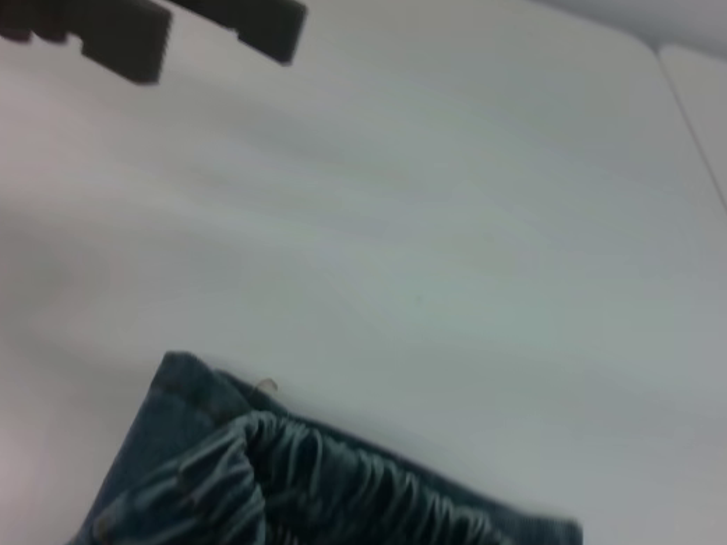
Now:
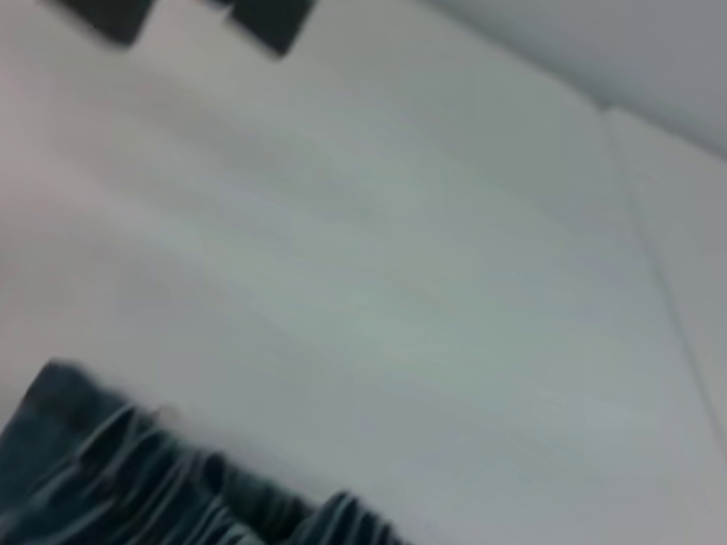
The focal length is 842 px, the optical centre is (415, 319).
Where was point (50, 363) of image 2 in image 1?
[169, 355]
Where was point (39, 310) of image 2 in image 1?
[149, 312]
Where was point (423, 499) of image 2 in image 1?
[492, 434]
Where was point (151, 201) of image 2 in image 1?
[228, 206]
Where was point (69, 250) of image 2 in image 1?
[166, 258]
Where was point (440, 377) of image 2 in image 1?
[499, 326]
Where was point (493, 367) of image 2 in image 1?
[548, 311]
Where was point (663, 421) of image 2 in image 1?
[720, 341]
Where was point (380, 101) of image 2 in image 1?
[421, 78]
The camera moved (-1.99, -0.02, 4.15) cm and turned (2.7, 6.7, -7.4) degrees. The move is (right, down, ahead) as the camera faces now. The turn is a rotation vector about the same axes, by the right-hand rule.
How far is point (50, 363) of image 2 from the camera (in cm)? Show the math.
Same point in image 1: (169, 355)
Lens distortion: small
With the camera's turn undone = (169, 355) rotated by (-2.7, -6.7, 7.4) degrees = (52, 357)
Parallax in y = 357 - 363 = -6 px, too small to triangulate
Depth ~ 26.7 cm
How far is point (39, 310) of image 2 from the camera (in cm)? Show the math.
Same point in image 1: (149, 312)
Lens distortion: small
With the camera's turn undone = (149, 312) rotated by (-2.7, -6.7, 7.4) degrees = (37, 310)
Parallax in x = 37 - 39 = -2 px, too small to triangulate
Depth ~ 28.9 cm
